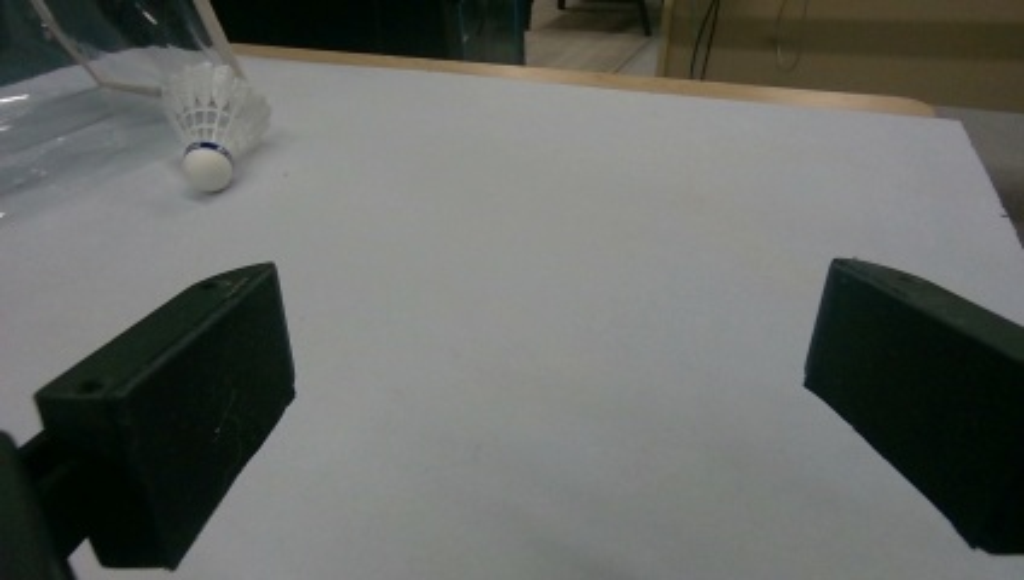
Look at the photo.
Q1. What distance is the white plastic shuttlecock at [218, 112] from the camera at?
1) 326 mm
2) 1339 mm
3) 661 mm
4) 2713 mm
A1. 1

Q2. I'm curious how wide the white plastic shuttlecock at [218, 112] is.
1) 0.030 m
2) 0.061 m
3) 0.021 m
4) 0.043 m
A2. 2

